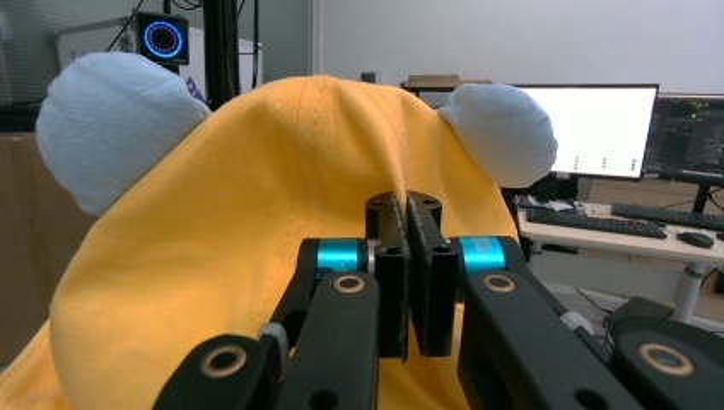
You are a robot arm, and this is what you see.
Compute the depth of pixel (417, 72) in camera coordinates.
3.21 metres from the camera.
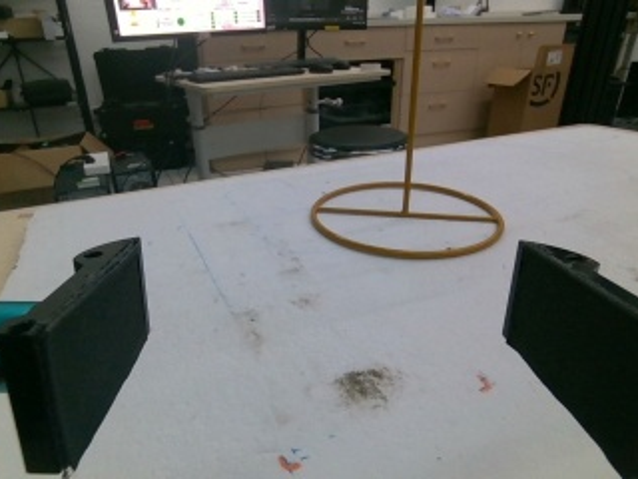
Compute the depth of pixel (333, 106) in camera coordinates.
2.85 metres from the camera.
